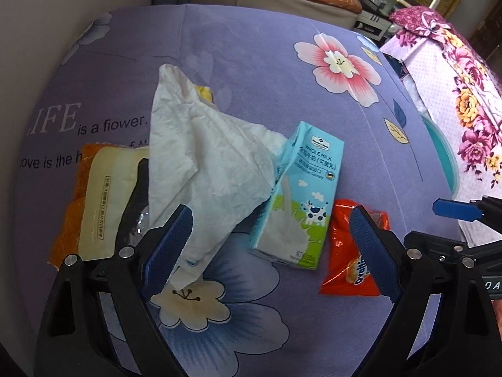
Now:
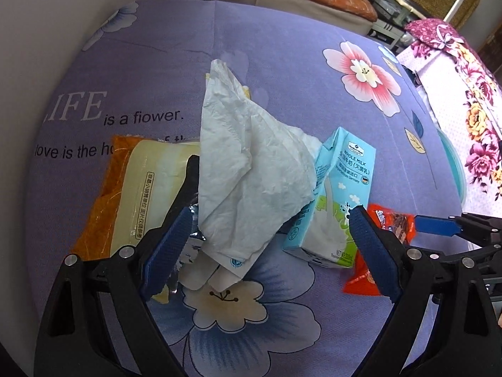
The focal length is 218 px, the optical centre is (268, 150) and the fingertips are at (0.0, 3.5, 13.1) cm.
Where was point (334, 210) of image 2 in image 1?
[293, 209]
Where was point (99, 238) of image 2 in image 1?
[72, 240]
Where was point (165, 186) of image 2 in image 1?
[120, 189]
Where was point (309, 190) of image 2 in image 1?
[260, 191]
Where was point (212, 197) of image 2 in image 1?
[160, 199]
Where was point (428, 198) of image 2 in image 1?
[412, 191]
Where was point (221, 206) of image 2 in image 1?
[168, 207]
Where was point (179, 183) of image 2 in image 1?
[132, 186]
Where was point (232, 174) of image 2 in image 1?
[178, 176]
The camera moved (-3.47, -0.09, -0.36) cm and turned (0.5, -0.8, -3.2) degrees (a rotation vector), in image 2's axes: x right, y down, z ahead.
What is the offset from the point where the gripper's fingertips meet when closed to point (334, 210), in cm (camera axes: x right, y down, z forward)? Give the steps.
Match in image 1: (293, 209)
Lens distortion: too large to triangulate
Depth ≈ 16.1 cm
Right of the camera ≈ 5.1 cm
Down from the camera ≈ 4.7 cm
From the fingertips = (right, down, depth) - fingertips = (5.1, 4.7, 16.1) - (0.0, 3.5, 13.1) = (5.1, 1.2, 3.0) cm
Would the fingertips close on that exact spot? no
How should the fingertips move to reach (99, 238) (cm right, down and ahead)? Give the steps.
Match in image 1: (72, 240)
Lens distortion: too large to triangulate
Depth ≈ 11.9 cm
Right of the camera ≈ -13.0 cm
Down from the camera ≈ 6.7 cm
From the fingertips = (right, down, depth) - fingertips = (-13.0, 6.7, 11.9) - (0.0, 3.5, 13.1) = (-13.0, 3.2, -1.2) cm
Would the fingertips close on that exact spot? no
